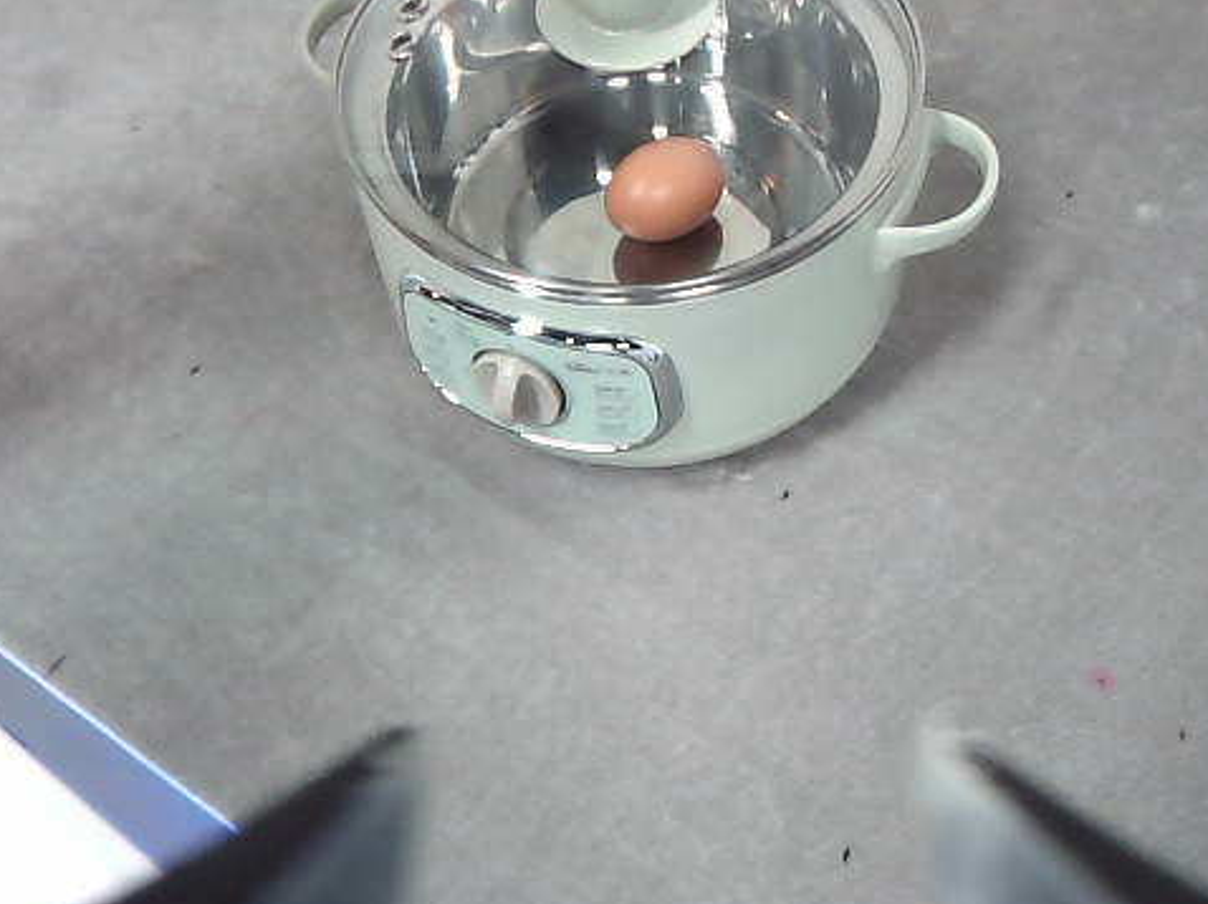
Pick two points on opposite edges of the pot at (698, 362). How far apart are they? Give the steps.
True size ≈ 23.2 cm
Opposite edges: (380, 264), (924, 75)
Apparent size = sqrt((924 - 380)^2 + (264 - 75)^2) = 576 px
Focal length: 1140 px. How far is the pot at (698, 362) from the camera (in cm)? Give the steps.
Depth = focal length * true size / apparent size = 1140 * 23.2 / 576 = 45.9 cm
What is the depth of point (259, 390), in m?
0.559
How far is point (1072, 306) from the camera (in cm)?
57.0
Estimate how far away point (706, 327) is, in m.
0.429
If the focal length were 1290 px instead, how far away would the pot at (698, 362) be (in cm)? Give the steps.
Depth = focal length * true size / apparent size = 1290 * 23.2 / 576 = 52.0 cm
